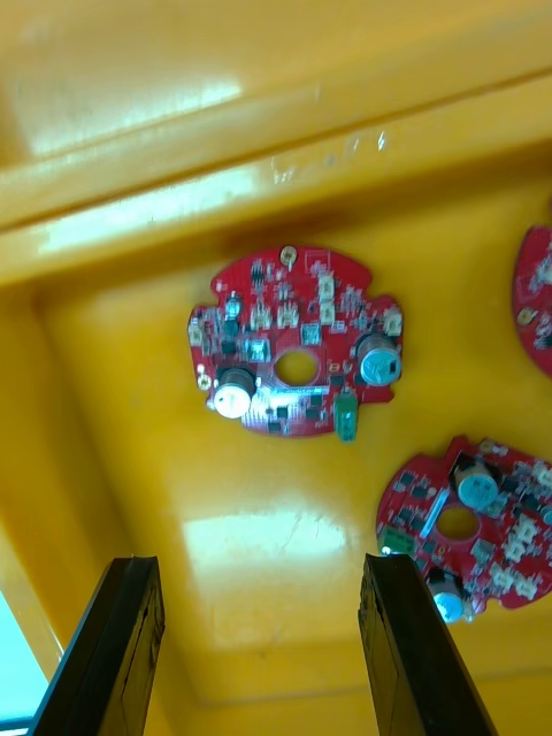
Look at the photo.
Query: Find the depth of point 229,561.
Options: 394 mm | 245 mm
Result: 245 mm
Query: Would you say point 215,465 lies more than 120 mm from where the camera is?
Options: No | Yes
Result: Yes
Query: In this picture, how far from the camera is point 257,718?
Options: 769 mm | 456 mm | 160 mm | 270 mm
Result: 270 mm
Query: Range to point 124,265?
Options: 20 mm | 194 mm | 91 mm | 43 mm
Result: 194 mm
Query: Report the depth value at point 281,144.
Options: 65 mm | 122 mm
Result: 122 mm
